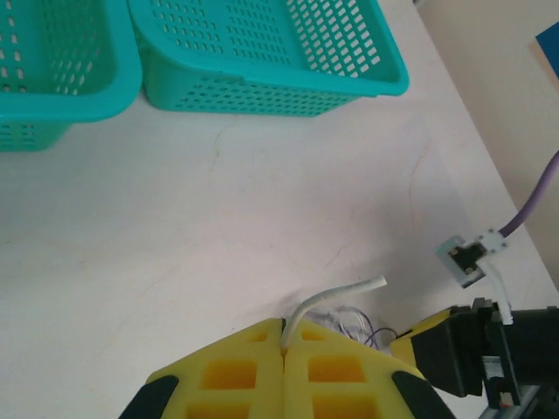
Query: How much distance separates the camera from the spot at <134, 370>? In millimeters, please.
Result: 222 millimeters.
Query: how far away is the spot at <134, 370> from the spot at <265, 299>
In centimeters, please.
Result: 11.1 centimeters.
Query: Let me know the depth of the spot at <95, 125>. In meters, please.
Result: 0.262 meters.
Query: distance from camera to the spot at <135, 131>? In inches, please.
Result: 10.9 inches.
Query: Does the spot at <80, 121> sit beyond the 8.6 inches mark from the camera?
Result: No.
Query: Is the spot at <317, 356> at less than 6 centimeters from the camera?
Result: No.
